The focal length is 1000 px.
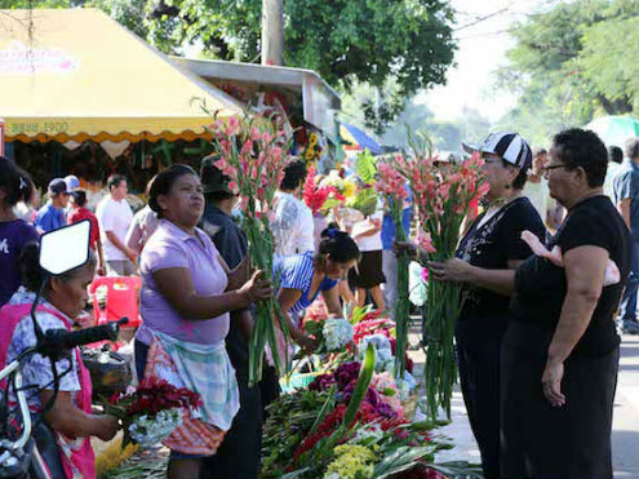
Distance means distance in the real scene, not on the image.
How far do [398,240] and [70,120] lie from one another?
8.31m

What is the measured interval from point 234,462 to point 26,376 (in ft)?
4.72

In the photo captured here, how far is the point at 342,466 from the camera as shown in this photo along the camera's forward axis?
490 centimetres

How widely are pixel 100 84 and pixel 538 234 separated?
30.6 ft

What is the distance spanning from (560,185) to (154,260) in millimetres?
1731

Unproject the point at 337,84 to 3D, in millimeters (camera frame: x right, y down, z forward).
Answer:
(450, -3857, 24934)

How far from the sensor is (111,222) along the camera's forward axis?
468 inches

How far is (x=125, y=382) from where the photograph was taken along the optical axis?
17.9ft

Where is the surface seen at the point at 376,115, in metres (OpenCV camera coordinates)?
(1.69, -3.69, 29.81)

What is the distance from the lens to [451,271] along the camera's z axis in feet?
15.2

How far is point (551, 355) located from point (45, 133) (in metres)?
9.64

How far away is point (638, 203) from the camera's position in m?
11.3

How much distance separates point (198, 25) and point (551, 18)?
36713 millimetres

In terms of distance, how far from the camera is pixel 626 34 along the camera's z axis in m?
45.7

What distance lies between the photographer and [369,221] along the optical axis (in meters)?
11.4

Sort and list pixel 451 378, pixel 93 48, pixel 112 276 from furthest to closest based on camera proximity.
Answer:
pixel 93 48 > pixel 112 276 > pixel 451 378

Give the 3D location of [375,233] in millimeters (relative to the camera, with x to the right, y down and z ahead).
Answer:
(634, -74, 11433)

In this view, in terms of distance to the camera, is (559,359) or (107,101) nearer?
(559,359)

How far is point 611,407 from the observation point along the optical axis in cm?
426

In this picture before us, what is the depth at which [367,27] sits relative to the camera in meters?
22.1

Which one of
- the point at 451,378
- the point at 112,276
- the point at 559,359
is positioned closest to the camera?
the point at 559,359

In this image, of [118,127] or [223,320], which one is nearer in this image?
[223,320]

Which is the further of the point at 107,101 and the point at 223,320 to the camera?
the point at 107,101
